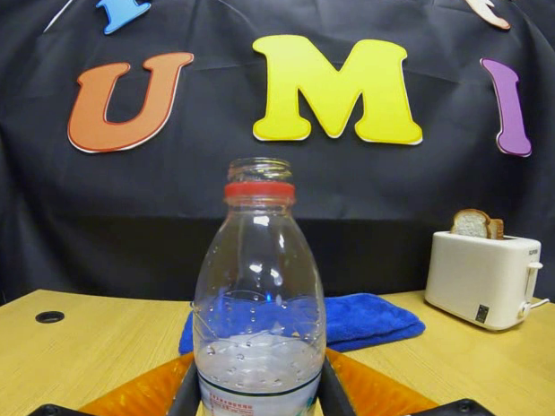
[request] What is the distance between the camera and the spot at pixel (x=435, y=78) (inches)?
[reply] 20.1
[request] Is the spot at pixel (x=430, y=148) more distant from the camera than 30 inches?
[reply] no
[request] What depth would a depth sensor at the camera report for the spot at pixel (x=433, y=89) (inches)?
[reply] 20.0
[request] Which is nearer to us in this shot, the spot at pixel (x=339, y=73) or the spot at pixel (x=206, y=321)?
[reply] spot at pixel (x=206, y=321)
